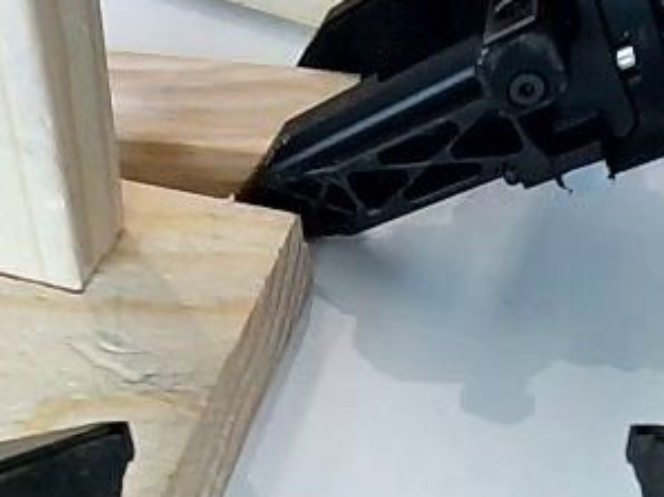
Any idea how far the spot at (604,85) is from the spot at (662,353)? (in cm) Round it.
They're about 6 centimeters apart.
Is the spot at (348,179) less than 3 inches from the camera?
nope
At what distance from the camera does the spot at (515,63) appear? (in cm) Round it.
About 12 centimeters from the camera.
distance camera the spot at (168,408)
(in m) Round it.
It's roughly 0.12 meters from the lens.
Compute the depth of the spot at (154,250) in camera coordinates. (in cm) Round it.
14 centimeters or so.
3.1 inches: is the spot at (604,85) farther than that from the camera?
yep
